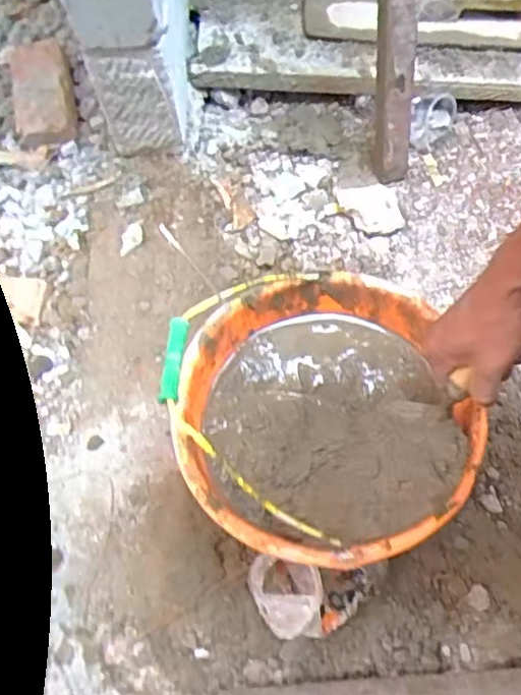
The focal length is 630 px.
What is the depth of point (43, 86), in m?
0.948
